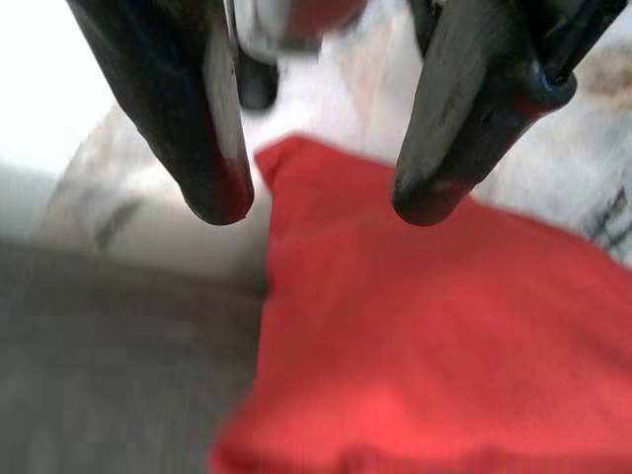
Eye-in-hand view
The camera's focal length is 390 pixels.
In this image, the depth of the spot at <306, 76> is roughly 61.6 cm.
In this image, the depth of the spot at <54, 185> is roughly 59.1 cm.
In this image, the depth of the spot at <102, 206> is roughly 61.0 cm.
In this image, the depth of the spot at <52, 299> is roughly 27.2 cm.
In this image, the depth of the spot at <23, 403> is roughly 22.1 cm.
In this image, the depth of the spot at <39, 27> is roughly 54.4 cm.
